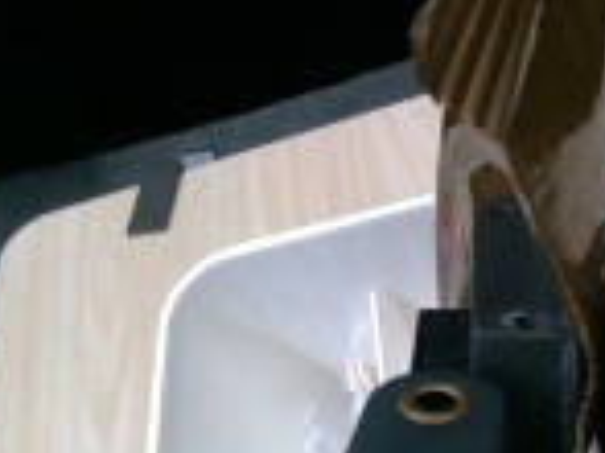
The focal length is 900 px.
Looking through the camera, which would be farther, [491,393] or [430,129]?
[430,129]

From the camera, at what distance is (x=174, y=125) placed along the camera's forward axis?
50.31 inches

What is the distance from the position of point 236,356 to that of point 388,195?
0.439 feet

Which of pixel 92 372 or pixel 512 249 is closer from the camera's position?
pixel 512 249

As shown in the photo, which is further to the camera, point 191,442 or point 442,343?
point 191,442

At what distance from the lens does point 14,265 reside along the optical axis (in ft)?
1.63

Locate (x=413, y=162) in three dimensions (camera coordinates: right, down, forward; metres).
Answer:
(0.056, -0.031, 0.438)

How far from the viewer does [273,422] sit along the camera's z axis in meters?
0.34

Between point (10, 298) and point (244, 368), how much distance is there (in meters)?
0.19

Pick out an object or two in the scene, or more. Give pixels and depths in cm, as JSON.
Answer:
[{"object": "white tray", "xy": [232, 360], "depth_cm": 32.9}]

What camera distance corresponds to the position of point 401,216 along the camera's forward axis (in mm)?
299

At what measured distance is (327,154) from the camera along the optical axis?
46.5cm

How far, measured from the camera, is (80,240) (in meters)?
0.49

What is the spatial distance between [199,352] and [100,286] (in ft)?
0.54

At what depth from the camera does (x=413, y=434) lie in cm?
6.8

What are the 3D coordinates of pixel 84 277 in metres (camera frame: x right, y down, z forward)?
(-0.104, 0.025, 0.472)

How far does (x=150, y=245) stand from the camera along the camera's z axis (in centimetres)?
47.0
